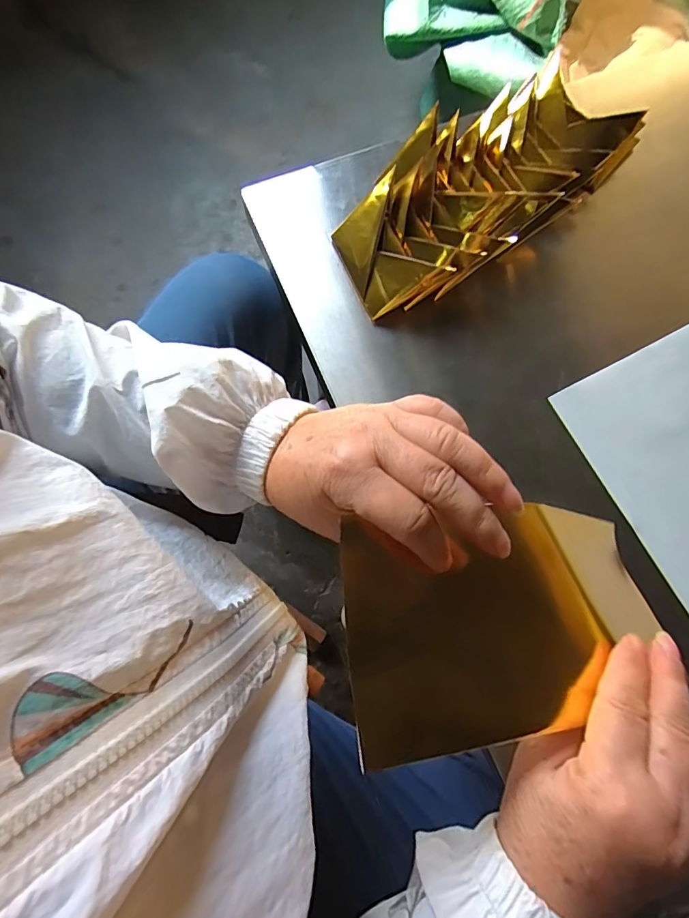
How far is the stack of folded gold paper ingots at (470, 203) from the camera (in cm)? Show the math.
Edges: (360, 301), (645, 112)
Real size ≈ 29.7 cm
Size in pixels = sqrt((645 - 360)^2 + (301 - 112)^2) = 342 px
Focal length ≈ 450 px
Distance from the camera = focal length * real size / size in pixels = 450 * 29.7 / 342 = 39.1 cm
